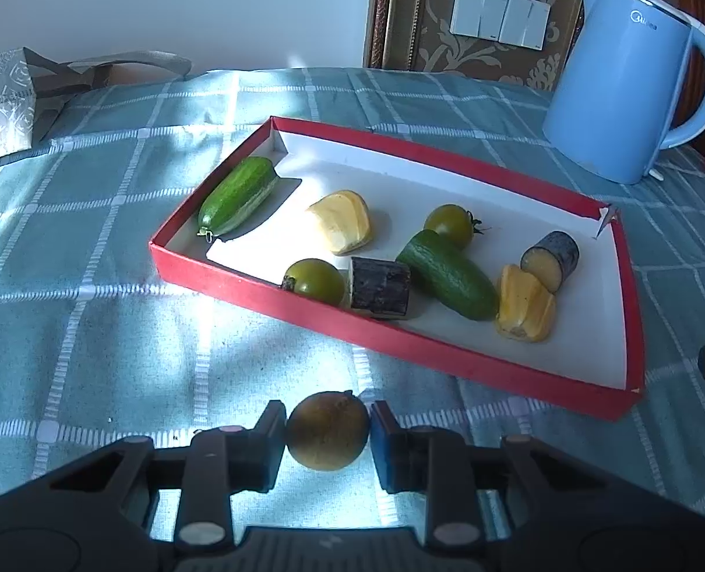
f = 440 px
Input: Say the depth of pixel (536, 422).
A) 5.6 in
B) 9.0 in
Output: B) 9.0 in
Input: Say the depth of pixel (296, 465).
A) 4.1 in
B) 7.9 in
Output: B) 7.9 in
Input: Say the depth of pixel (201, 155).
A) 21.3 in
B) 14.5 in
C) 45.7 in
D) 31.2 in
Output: B) 14.5 in
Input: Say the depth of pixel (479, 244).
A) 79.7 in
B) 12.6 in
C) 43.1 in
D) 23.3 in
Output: B) 12.6 in
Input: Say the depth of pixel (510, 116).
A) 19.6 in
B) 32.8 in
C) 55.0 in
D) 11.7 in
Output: A) 19.6 in
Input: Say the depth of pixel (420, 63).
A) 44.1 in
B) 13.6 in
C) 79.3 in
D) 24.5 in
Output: D) 24.5 in
